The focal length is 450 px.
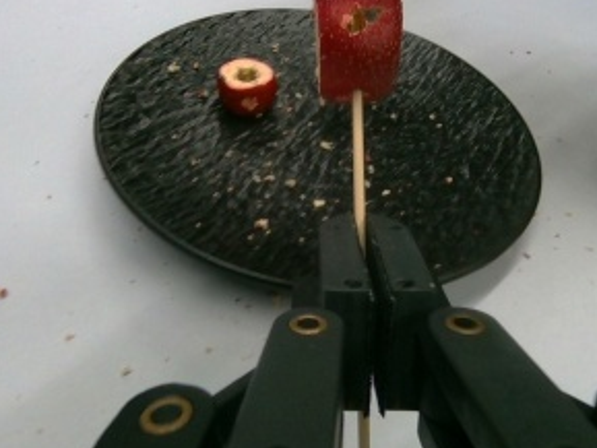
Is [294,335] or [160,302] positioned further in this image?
[160,302]

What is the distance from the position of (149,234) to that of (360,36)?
13.0cm

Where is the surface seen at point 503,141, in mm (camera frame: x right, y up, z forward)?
(103, 42, 223)

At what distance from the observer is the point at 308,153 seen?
21.5 cm

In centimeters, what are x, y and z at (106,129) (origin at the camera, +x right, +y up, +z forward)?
(-8.1, 4.0, 19.2)

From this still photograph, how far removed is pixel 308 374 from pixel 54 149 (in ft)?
0.653

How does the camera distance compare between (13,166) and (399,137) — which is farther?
(399,137)

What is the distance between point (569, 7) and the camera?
1.310 ft

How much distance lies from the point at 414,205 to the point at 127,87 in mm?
145

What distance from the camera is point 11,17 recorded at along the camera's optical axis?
11.17 inches

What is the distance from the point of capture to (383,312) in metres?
0.077

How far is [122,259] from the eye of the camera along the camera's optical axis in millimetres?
177

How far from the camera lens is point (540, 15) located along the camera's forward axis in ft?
1.250

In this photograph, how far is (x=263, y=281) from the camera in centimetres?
15.0

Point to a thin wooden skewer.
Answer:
(358, 190)

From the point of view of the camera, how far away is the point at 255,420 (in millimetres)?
51

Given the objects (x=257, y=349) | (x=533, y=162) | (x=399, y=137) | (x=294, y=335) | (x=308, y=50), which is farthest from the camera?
(x=308, y=50)

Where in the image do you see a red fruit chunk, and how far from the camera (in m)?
(356, 36), 0.087 m

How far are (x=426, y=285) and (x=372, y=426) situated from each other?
0.293 feet

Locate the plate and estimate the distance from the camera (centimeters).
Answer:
(453, 186), 20.5 centimeters
